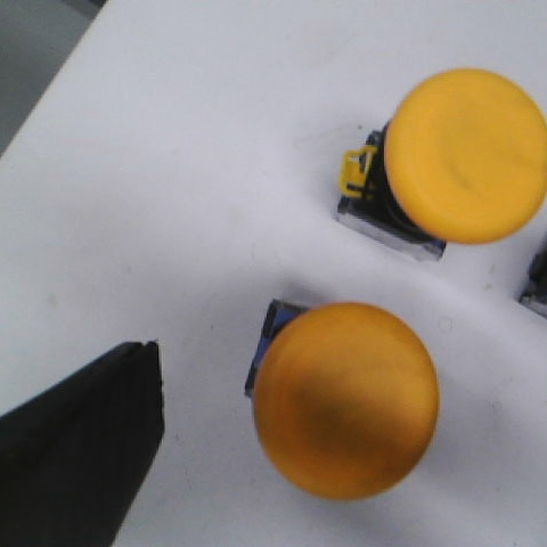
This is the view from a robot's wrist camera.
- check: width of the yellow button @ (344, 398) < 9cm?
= Yes.
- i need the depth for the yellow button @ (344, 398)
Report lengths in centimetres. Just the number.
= 11.3
